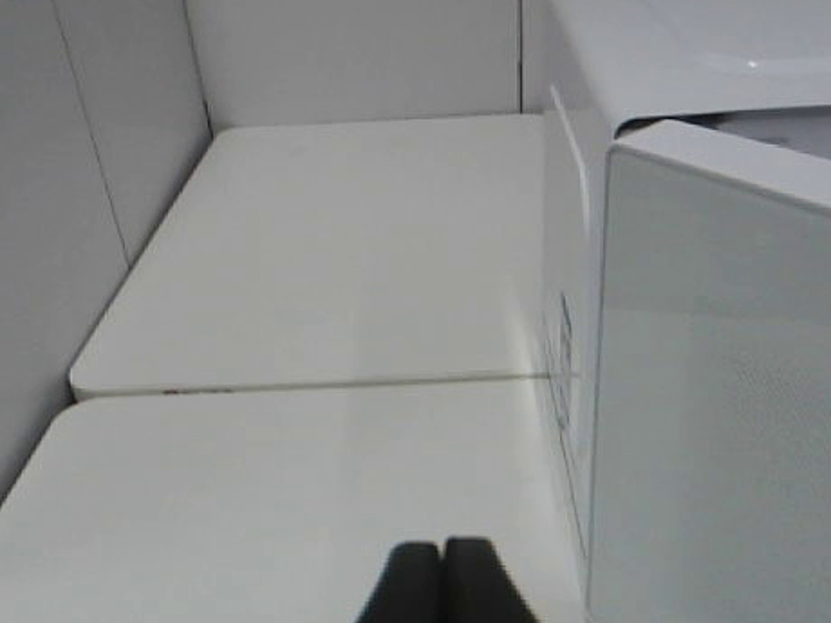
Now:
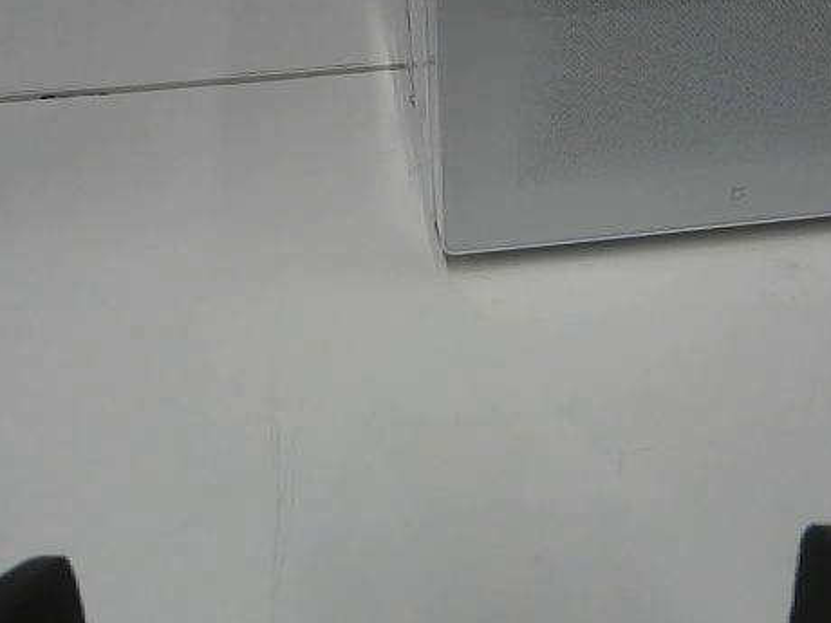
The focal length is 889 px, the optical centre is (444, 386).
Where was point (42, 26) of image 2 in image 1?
[177, 315]
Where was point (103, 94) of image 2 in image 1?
[228, 392]
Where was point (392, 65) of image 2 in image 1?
[535, 374]
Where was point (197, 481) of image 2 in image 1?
out of view
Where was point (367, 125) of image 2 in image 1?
[508, 442]
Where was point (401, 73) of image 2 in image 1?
[544, 384]
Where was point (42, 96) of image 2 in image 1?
[165, 391]
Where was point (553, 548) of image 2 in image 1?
out of view
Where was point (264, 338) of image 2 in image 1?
out of view
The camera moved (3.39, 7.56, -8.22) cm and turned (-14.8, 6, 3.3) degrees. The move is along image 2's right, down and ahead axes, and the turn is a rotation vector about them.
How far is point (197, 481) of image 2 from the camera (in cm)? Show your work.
In image 1: out of view, so can't triangulate
Depth by eye ≈ 43.9 cm
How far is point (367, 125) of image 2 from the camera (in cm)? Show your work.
In image 1: (508, 442)
Lens distortion: small
Corrected for the turn = (508, 442) rotated by (14.8, -6, -3.3) degrees = (411, 209)
Parallax in y = 209 − 125 = 84 px
Pixels from centre = 209 − 386 = -177 px
Depth = (focal length × move down − pixels from centre × move ahead) / parallax = (889 × 7.56 − (-177) × (-8.22)) / 84 = (6720.84 − 1454.94) / 84 = 5265.9 / 84 = 62.7 cm
